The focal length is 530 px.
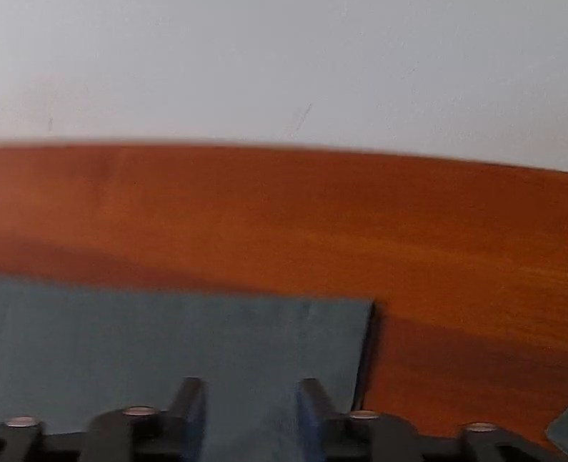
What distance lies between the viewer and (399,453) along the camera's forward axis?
8.2cm

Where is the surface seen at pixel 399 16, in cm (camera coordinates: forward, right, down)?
(21.5, 5.1, -9.3)

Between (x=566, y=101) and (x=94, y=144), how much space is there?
1.148 ft

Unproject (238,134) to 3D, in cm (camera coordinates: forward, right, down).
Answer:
(33.5, -2.8, -6.2)

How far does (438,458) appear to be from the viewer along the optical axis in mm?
84

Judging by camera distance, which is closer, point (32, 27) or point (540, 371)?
point (540, 371)

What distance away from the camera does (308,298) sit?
26.5cm

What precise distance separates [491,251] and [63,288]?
255 mm

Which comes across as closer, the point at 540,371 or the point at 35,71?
the point at 540,371

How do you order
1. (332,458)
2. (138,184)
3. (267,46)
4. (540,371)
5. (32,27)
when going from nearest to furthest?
1. (332,458)
2. (540,371)
3. (267,46)
4. (32,27)
5. (138,184)

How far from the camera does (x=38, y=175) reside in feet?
1.403

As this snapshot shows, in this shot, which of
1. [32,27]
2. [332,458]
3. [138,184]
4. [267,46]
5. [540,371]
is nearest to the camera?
[332,458]

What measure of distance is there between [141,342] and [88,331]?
0.133 feet

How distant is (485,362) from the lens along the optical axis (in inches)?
8.61

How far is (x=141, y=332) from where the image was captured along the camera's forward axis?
0.280m

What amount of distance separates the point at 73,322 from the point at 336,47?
0.706 ft

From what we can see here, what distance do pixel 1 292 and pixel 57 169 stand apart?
12.4cm

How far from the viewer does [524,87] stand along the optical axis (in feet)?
0.717

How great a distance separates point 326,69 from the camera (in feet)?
0.857

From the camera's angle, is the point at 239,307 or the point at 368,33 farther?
the point at 239,307

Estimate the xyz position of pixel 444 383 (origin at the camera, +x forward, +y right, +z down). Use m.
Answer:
(0.220, 0.071, 0.066)

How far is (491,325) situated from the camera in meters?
0.227

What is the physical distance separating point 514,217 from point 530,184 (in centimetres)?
2.3
